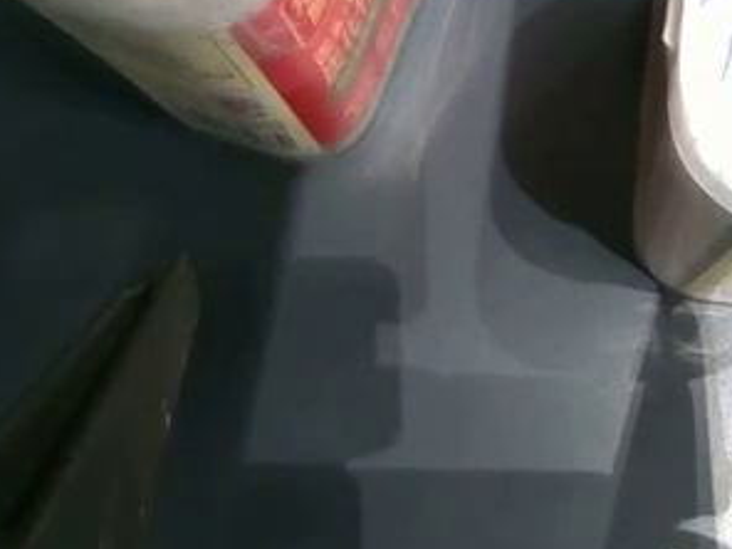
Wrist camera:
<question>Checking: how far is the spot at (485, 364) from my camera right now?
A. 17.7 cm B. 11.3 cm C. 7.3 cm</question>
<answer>A</answer>
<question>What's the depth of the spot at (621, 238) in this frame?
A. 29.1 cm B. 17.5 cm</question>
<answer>B</answer>
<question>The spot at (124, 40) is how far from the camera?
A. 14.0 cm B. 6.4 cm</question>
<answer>A</answer>
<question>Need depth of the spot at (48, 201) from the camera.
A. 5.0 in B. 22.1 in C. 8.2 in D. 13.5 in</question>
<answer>C</answer>
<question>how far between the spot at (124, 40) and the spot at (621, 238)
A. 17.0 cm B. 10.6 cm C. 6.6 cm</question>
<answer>B</answer>
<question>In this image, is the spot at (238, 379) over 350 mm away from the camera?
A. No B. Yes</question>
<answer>A</answer>
